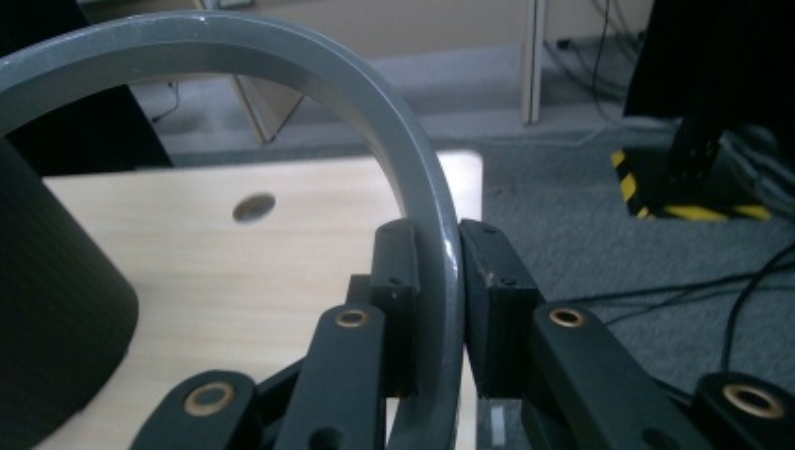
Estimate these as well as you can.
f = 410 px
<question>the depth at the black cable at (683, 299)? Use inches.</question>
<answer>The black cable at (683, 299) appears at a camera distance of 38.9 inches.</answer>
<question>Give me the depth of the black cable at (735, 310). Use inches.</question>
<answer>The black cable at (735, 310) is at a depth of 37.2 inches.</answer>
